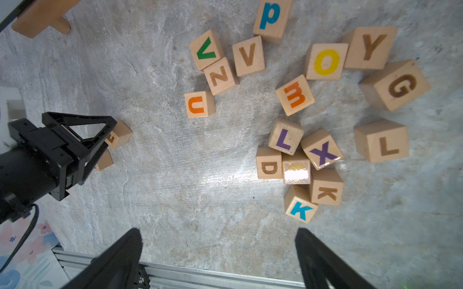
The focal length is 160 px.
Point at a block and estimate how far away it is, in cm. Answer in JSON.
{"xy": [381, 137], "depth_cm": 15.6}
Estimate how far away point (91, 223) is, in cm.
42.0
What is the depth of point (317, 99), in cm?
18.8
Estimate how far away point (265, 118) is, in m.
0.21
